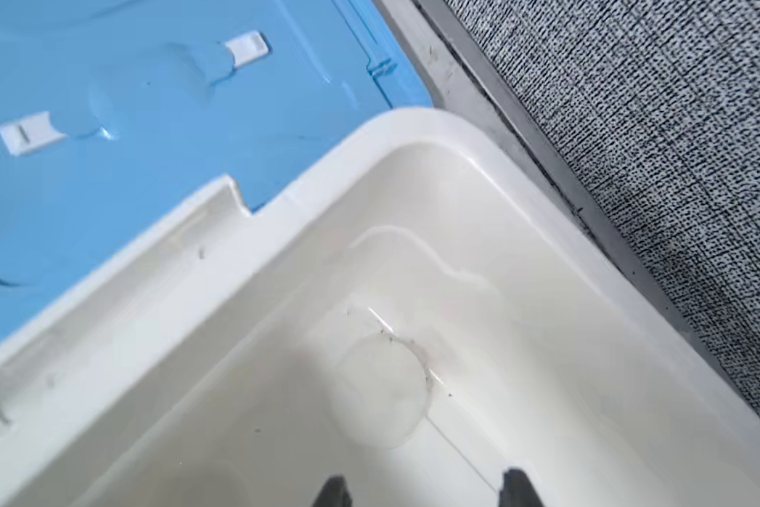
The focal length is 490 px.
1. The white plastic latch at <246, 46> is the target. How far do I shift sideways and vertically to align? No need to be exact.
Left by 5 inches and up by 2 inches
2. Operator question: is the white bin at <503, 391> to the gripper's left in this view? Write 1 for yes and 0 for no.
0
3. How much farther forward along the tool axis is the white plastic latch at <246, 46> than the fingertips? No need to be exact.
12 inches
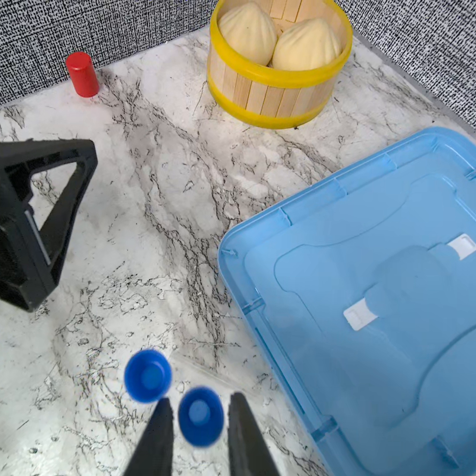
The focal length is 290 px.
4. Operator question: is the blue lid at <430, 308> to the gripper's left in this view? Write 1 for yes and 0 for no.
0
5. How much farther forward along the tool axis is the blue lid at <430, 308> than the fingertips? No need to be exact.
6 inches
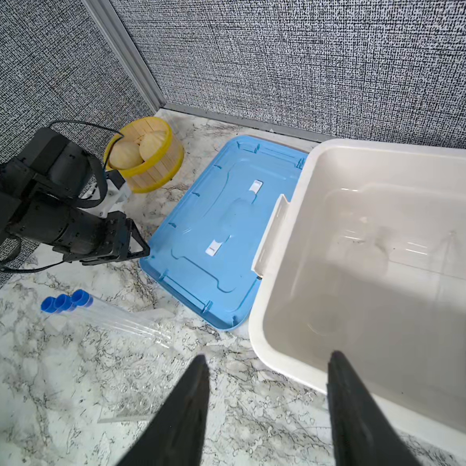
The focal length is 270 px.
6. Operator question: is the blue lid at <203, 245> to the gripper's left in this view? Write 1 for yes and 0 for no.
1
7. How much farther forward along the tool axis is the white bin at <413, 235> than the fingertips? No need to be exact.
10 inches
